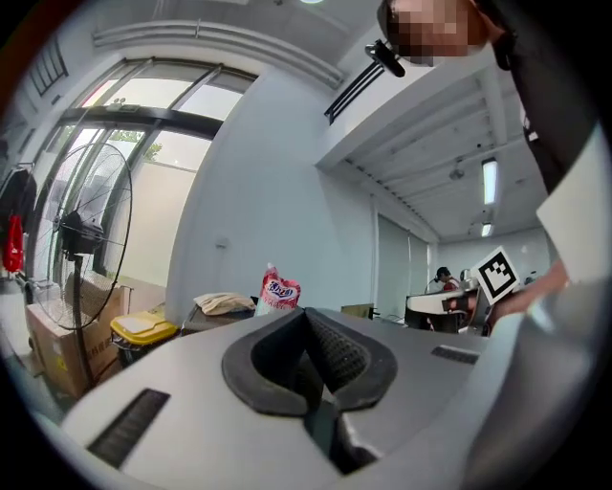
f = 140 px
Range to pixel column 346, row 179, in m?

approx. 1.98 m

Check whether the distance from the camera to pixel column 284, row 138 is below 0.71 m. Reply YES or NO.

NO

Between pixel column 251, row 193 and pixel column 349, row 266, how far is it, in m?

approx. 1.40 m

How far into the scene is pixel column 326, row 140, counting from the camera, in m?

approx. 1.55 m

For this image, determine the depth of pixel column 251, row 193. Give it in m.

approx. 1.25 m

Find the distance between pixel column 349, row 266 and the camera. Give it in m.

approx. 1.76 m

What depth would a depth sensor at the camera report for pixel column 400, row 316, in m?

approx. 2.60 m

